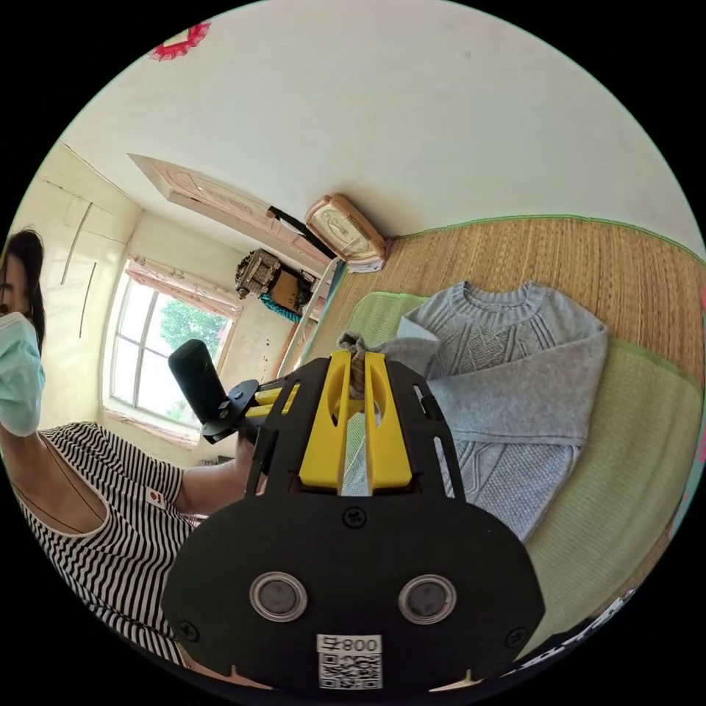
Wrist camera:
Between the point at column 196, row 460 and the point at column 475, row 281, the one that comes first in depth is the point at column 475, row 281.
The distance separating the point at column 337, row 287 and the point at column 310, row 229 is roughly 33.3 cm.
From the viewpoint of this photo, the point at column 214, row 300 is 232.1 cm away.
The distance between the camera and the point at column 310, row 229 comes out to 84.2 cm.
